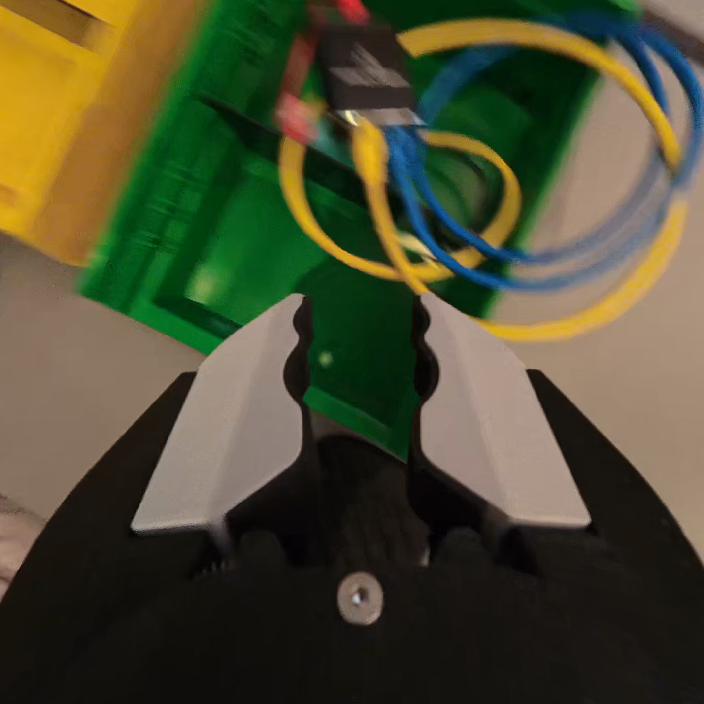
(1) quick q: the surface at (292, 137) under 400 mm from the cam?
Solution: Yes.
(2) Which one is closer up, the surface at (680, 492) or the surface at (558, 115)? Answer in a sentence.
Solution: Of the surface at (680, 492) and the surface at (558, 115), the shallower in depth is the surface at (558, 115).
(3) Seen from the camera, which is farther off, the surface at (83, 465) or the surface at (532, 440)? Answer in a sentence.
Solution: Between the surface at (532, 440) and the surface at (83, 465), the one that lies farther from the camera is the surface at (83, 465).
(4) Is the surface at (636, 439) at less than 230 mm from the camera?
Solution: No.
(5) Checking: how far is the surface at (148, 26) from my camera right now? Answer in a sentence.
Solution: The distance from the camera to the surface at (148, 26) is 231 mm.
(6) The surface at (680, 492) and the surface at (292, 137): distance? Answer in a sentence.
Solution: Taking depth into account, the surface at (680, 492) and the surface at (292, 137) are 391 mm apart.
(7) In the actual world, the surface at (83, 465) is how far from the surface at (636, 439)? Answer in a sentence.
Solution: The vector from the surface at (83, 465) to the surface at (636, 439) has a length of 453 mm.
